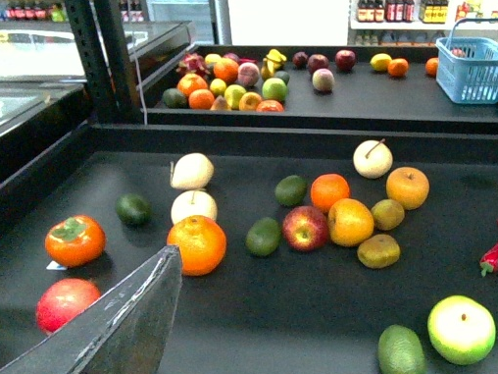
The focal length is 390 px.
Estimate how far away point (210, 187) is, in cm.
87.6
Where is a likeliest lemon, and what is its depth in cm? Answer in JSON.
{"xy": [351, 221], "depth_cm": 68.6}
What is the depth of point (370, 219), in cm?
70.0
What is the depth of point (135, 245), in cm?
72.1
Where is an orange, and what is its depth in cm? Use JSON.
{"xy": [329, 191], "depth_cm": 76.8}
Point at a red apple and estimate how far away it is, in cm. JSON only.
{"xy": [305, 228], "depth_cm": 69.0}
